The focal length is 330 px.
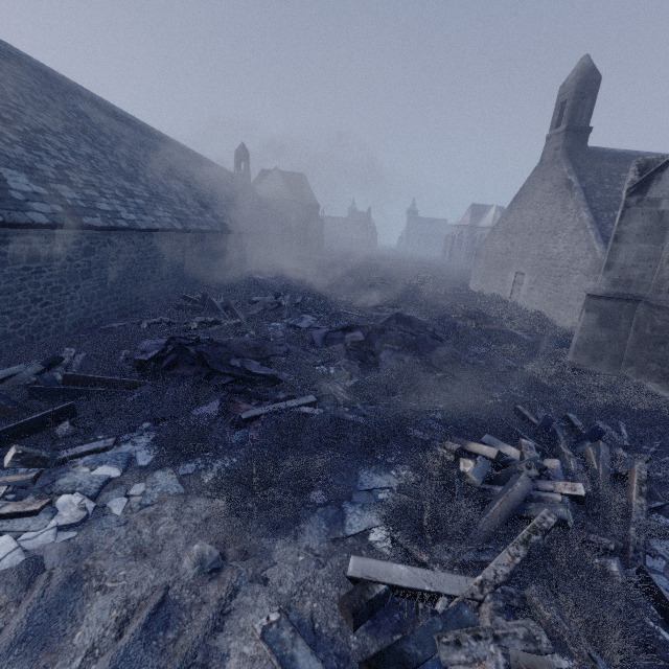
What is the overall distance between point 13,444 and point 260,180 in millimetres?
55284

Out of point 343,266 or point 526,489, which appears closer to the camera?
point 526,489

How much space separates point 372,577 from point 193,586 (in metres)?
1.61

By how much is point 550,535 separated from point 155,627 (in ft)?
12.3

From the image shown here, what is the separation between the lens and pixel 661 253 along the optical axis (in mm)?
8086

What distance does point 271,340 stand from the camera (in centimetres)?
945

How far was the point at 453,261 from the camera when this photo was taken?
72.0 meters

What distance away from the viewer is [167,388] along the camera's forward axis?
235 inches

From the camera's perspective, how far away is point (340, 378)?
24.1ft

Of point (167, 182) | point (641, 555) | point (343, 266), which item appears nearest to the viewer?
point (641, 555)

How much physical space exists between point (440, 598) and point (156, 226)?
13653 mm

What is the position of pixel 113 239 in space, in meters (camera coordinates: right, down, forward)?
(-6.87, -2.94, 10.40)

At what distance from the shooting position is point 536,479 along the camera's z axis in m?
4.38

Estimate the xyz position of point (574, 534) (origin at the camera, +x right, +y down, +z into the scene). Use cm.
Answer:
(247, 206, 344)

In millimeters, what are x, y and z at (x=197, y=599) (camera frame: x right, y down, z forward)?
(-1193, 2299, 2902)

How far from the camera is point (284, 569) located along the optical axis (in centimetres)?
323

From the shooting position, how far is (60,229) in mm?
8383

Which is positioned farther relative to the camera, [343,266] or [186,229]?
[343,266]

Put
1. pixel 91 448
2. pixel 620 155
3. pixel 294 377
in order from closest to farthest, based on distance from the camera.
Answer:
pixel 91 448 → pixel 294 377 → pixel 620 155

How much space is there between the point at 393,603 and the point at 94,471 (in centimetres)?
379

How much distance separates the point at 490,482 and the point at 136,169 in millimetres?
17514

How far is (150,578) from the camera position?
9.89ft
